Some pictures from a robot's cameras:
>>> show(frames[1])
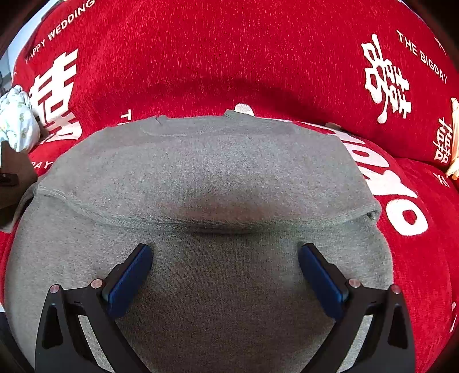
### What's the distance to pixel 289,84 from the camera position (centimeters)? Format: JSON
{"answer_cm": 22.4}

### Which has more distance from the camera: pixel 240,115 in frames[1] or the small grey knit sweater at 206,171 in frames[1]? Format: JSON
{"answer": "pixel 240,115 in frames[1]"}

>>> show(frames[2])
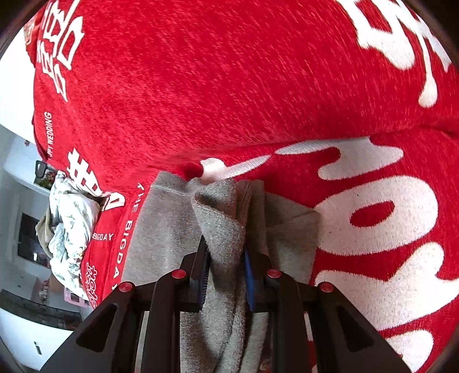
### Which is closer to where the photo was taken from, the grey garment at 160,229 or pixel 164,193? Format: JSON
{"answer": "grey garment at 160,229"}

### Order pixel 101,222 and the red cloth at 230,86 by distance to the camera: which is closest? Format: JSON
{"answer": "red cloth at 230,86"}

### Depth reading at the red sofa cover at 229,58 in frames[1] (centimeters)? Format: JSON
{"answer_cm": 21.1}

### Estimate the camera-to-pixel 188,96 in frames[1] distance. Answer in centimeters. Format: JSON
{"answer_cm": 27.5}

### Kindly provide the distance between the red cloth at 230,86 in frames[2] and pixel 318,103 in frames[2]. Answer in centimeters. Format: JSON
{"answer_cm": 6.9}

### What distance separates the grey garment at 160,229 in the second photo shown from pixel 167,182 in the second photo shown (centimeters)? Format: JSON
{"answer_cm": 6.9}

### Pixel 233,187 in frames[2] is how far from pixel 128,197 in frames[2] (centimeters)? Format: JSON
{"answer_cm": 50.4}

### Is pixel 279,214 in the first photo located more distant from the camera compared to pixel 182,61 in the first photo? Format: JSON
{"answer": false}

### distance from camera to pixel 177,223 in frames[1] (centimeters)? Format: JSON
{"answer_cm": 12.2}

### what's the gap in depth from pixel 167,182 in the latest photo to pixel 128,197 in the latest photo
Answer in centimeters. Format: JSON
{"answer_cm": 28.1}

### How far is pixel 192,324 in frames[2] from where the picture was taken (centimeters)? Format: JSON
{"answer_cm": 9.4}

